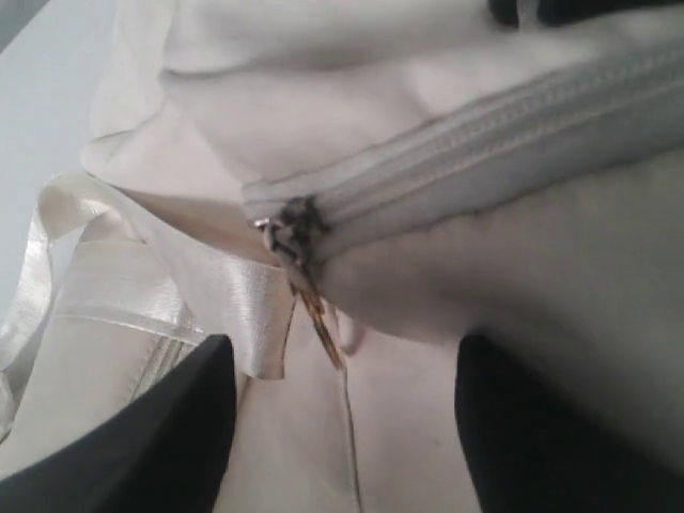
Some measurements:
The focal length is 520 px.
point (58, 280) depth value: 25.5 cm
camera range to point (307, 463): 17.6 cm
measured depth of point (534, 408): 8.5 cm
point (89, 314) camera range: 22.0 cm
